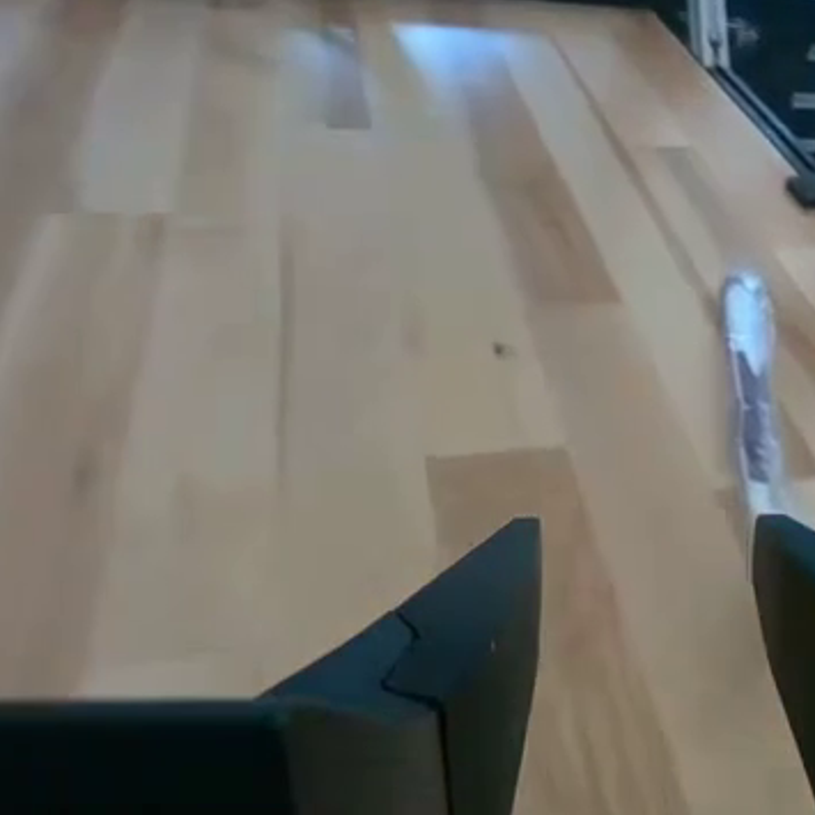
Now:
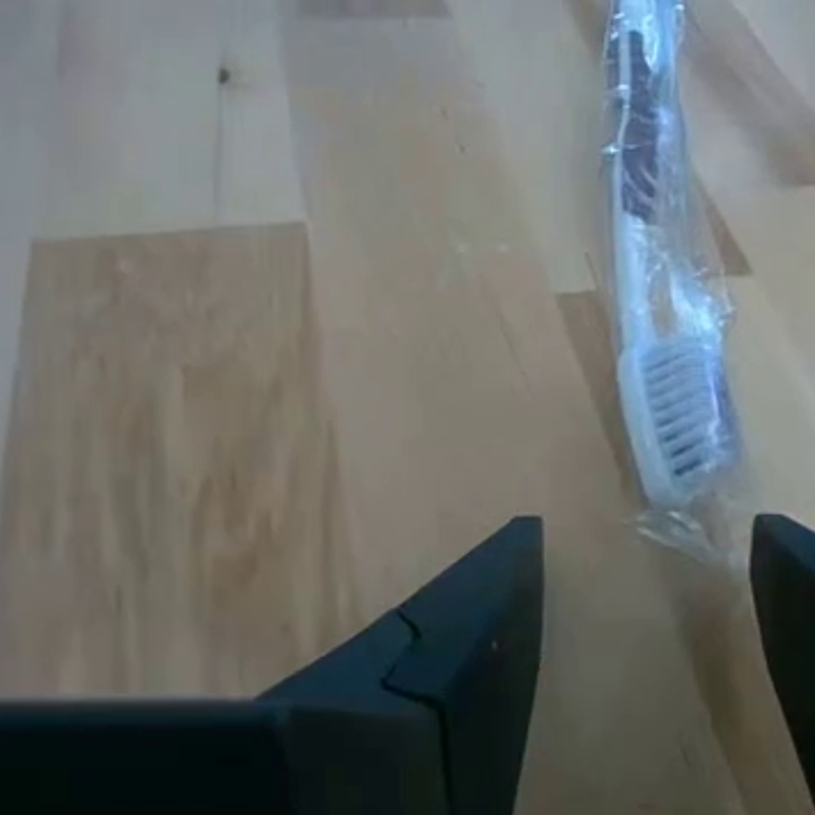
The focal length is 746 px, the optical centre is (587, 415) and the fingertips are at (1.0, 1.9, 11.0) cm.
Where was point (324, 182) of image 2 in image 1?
[572, 419]
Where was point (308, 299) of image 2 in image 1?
[577, 493]
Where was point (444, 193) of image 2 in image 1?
[639, 425]
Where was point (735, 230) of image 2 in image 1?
[813, 447]
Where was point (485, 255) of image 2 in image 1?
[670, 465]
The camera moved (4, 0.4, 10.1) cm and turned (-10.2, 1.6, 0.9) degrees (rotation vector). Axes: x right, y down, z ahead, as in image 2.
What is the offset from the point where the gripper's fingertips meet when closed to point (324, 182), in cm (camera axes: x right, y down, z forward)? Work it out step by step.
In image 1: (572, 419)
Lens distortion: small
Corrected for the turn = (572, 419) rotated by (10.2, -1.6, -0.9) degrees = (550, 285)
Disparity in x = 550 − 324 = 226 px
Pixels from centre = 550 − 587 = -37 px
Depth = (focal length × move right − pixels from centre × move ahead) ÷ disparity = (746 × 4 − (-37) × 10.1) ÷ 226 = (2984 − (-373.7)) ÷ 226 = 3357.7 ÷ 226 = 14.9 cm
Right of the camera = (x − centre x) × depth ÷ focal length = (324 − 587) × 14.9 ÷ 746 = -5.3 cm
Down from the camera = (y − centre y) × depth ÷ focal length = (182 − 415) × 14.9 ÷ 746 = -4.7 cm
From the fingertips = (right, down, depth) − fingertips = (-5.3, -4.7, 14.9) − (1.0, 1.9, 11.0) = (-6.3, -6.6, 3.9) cm
Is that point where the fingertips would close? no
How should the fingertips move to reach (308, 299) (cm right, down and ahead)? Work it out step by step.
In image 1: (577, 493)
Lens distortion: small
Corrected for the turn = (577, 493) rotated by (10.2, -1.6, -0.9) degrees = (556, 360)
Disparity in x = 556 − 308 = 248 px
Pixels from centre = 556 − 587 = -31 px
Depth = (focal length × move right − pixels from centre × move ahead) ÷ disparity = (746 × 4 − (-31) × 10.1) ÷ 248 = (2984 − (-313.1)) ÷ 248 = 3297.1 ÷ 248 = 13.3 cm
Right of the camera = (x − centre x) × depth ÷ focal length = (308 − 587) × 13.3 ÷ 746 = -5.0 cm
Down from the camera = (y − centre y) × depth ÷ focal length = (299 − 415) × 13.3 ÷ 746 = -2.1 cm
From the fingertips = (right, down, depth) − fingertips = (-5.0, -2.1, 13.3) − (1.0, 1.9, 11.0) = (-6.0, -4.0, 2.3) cm
Is that point where the fingertips would close? no
